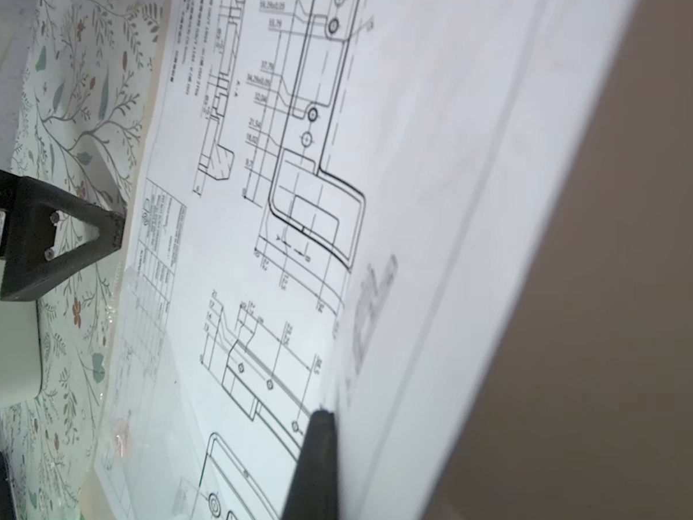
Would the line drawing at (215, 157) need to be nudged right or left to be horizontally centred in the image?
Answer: Right.
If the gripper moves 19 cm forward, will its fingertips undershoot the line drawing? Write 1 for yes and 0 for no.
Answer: 0
